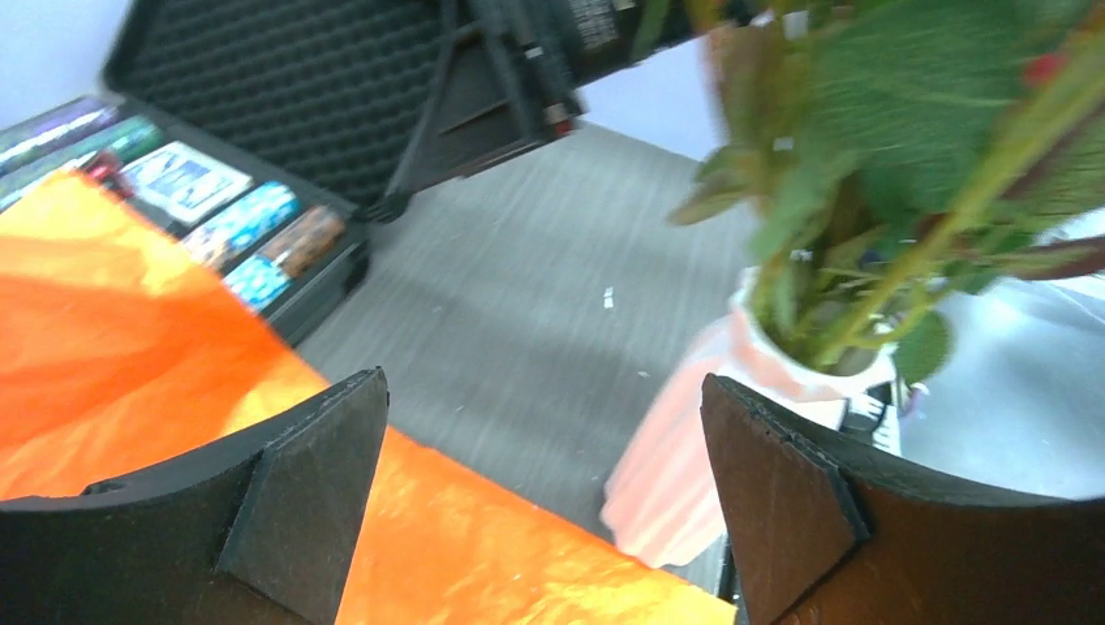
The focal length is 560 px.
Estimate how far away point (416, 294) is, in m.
0.517
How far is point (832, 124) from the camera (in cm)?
14.6
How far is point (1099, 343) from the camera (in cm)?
62.5
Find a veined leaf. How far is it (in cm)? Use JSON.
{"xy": [923, 350], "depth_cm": 19.5}
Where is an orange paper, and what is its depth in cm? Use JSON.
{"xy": [143, 367], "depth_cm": 30.7}
